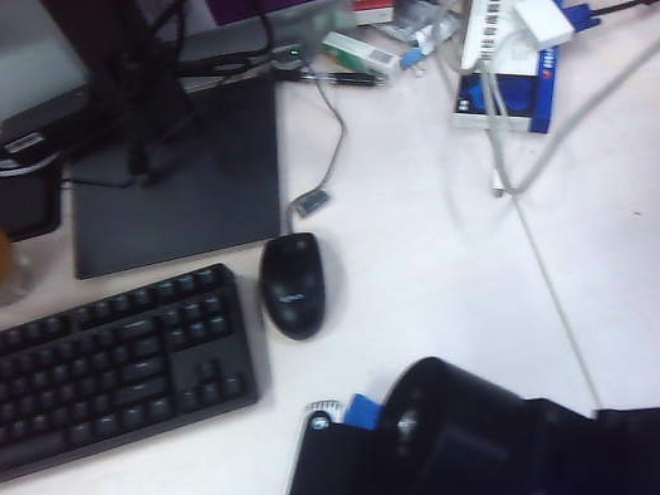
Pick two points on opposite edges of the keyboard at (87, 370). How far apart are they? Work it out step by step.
Physical size: about 13.8 cm
Endpoints: (68, 309), (111, 447)
Size in pixels = sqrt((111 - 68)^2 + (447 - 309)^2) = 145 px
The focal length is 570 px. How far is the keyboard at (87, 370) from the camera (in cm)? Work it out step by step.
Depth = focal length * physical size / size in pixels = 570 * 13.8 / 145 = 54.2 cm
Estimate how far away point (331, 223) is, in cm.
58.4
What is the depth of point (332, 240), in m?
0.575
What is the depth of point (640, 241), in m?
0.521
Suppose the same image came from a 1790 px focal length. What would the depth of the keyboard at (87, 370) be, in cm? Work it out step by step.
Depth = focal length * physical size / size in pixels = 1790 * 13.8 / 145 = 170.4 cm
